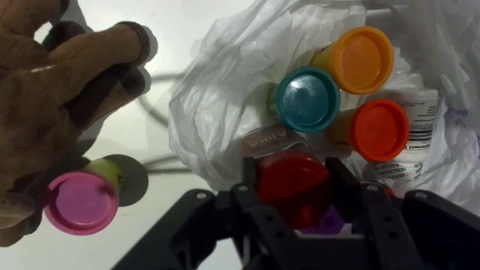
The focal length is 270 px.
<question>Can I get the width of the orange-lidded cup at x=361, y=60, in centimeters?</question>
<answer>5.2</answer>
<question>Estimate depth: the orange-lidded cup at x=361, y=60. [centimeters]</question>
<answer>21.5</answer>
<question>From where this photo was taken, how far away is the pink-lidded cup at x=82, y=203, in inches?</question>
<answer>8.2</answer>
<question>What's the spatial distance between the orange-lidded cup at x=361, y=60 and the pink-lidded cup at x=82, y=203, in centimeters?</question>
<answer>24.2</answer>
